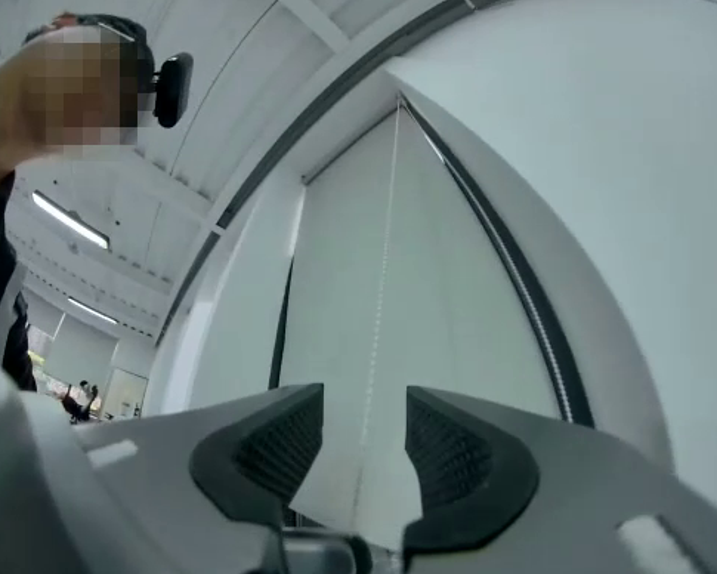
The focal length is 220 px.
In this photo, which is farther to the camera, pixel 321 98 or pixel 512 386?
pixel 321 98

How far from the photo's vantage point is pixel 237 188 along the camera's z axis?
141.8cm

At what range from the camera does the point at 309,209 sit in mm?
1058

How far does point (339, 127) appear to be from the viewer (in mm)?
1036

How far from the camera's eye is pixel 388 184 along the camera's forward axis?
0.697 meters

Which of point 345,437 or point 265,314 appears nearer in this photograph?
point 345,437

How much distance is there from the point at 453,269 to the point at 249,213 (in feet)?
5.031

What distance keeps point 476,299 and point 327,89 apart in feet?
4.567

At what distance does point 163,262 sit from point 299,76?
8.819 ft

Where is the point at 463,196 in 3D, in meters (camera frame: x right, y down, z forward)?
(0.246, -0.213, 0.472)

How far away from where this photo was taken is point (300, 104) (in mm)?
993

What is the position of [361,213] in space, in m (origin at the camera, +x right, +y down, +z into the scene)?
(0.009, -0.246, 0.728)

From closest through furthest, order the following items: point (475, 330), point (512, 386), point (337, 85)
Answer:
point (512, 386) < point (475, 330) < point (337, 85)

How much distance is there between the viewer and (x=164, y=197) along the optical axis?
1.411 m

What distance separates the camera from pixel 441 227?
483 mm

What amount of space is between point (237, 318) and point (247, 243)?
0.305 meters

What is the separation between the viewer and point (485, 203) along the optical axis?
410 mm
